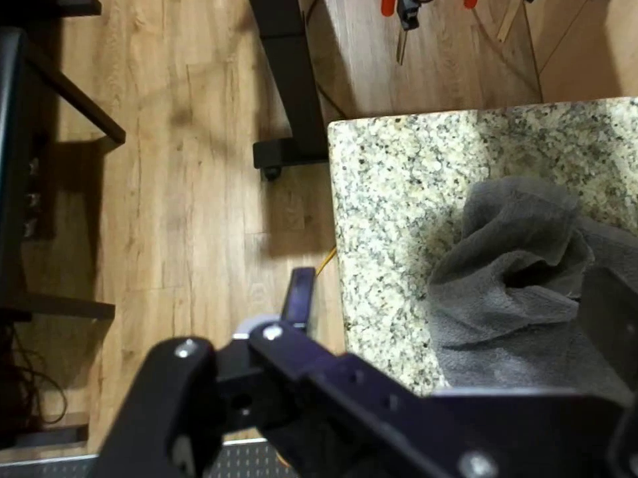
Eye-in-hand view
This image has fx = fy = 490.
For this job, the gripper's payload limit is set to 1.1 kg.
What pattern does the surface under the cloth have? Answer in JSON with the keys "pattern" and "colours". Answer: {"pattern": "speckled, like granite", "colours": ["cream", "grey", "black"]}
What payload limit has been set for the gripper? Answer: The payload limit is 1.1 kg.
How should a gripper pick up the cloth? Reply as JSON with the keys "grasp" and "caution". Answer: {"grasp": "pinch a raised fold of the cloth and lift gently", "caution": "avoid pressing the fingers hard into the stone underneath"}
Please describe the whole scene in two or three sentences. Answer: The camera looks down past dark gripper parts at a speckled stone surface with a crumpled grey cloth lying on it. Beside the surface is a wood-look floor, with black metal legs or stands and some cables in view.
Depth of the grey towel at pixel column 498, row 311 from the viewer? Use centimeters. Round it. Leave out the unit. Answer: 45
